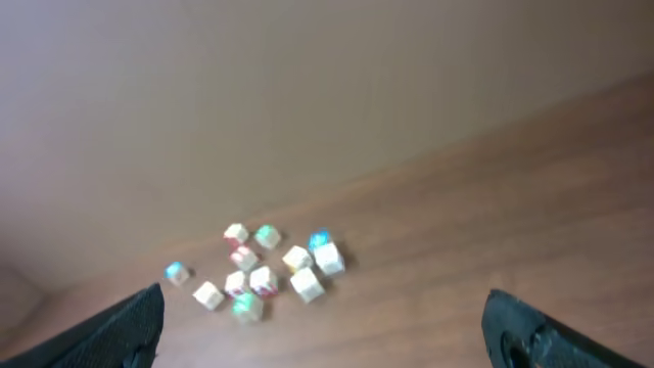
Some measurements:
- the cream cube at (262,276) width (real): 1.7 in
